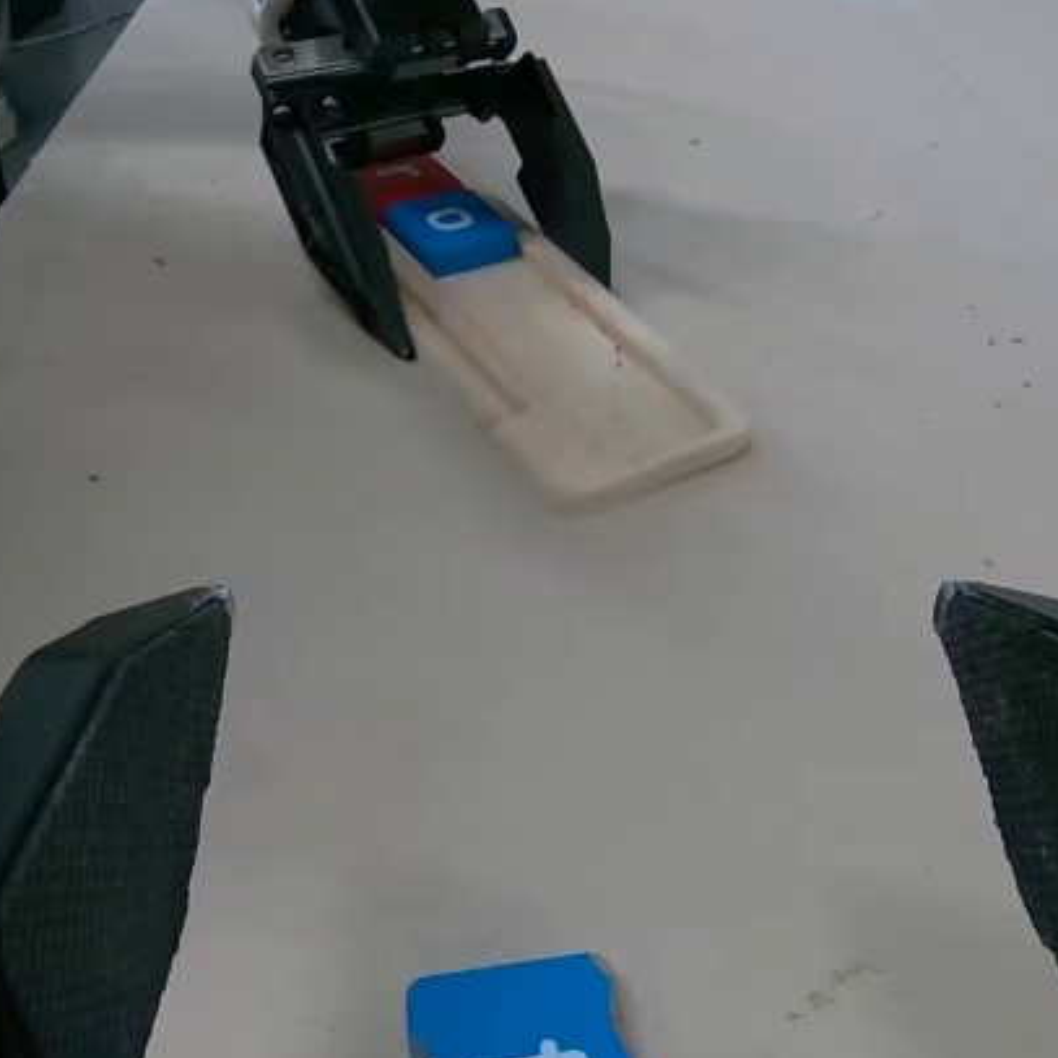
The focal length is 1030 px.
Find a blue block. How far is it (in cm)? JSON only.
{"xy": [453, 232], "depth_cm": 30.4}
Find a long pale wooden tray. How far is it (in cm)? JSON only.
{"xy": [567, 380], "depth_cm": 26.8}
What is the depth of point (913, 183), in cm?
38.3
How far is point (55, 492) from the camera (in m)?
0.227
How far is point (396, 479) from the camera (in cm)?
23.5
